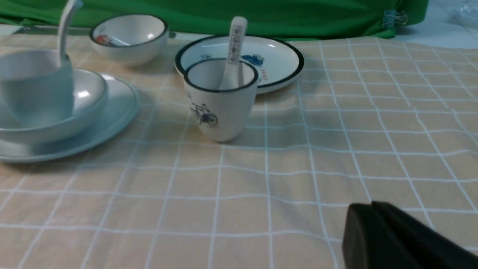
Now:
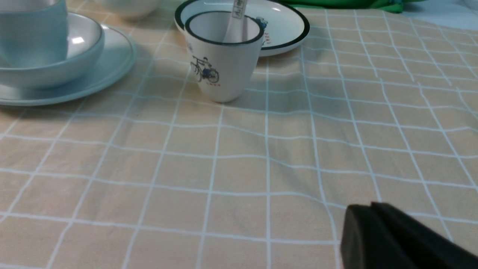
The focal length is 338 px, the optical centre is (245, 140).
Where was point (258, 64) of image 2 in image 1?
[256, 101]
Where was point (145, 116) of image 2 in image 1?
[149, 162]
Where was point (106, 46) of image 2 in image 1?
[110, 96]
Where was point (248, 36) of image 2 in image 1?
[244, 81]
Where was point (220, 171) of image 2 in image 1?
[222, 213]
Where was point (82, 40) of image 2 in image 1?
[87, 94]
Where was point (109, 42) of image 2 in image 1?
[113, 93]
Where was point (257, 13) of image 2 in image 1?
[254, 50]
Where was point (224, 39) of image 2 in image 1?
[220, 86]
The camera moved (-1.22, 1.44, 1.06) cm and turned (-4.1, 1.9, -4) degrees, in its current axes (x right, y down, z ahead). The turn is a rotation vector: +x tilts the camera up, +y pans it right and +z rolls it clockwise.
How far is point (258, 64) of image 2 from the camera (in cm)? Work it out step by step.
Same point in image 1: (256, 101)
Lens distortion: small
With the camera's turn undone = (256, 101) rotated by (4.1, -1.9, 4) degrees = (248, 77)
Disparity in y = 77 − 64 = 13 px
Pixels from centre = 77 − 140 = -63 px
Depth = (focal length × move down − pixels from centre × move ahead) ÷ disparity = (338 × 1.44 − (-63) × 1.06) ÷ 13 = (486.72 − (-66.78)) ÷ 13 = 553.5 ÷ 13 = 42.6 cm
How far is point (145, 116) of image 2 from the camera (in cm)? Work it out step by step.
Same point in image 1: (149, 162)
Lens distortion: small
With the camera's turn undone = (149, 162) rotated by (4.1, -1.9, 4) degrees = (136, 131)
Disparity in y = 131 − 116 = 15 px
Pixels from centre = 131 − 140 = -9 px
Depth = (focal length × move down − pixels from centre × move ahead) ÷ disparity = (338 × 1.44 − (-9) × 1.06) ÷ 15 = (486.72 − (-9.54)) ÷ 15 = 496.26 ÷ 15 = 33.1 cm
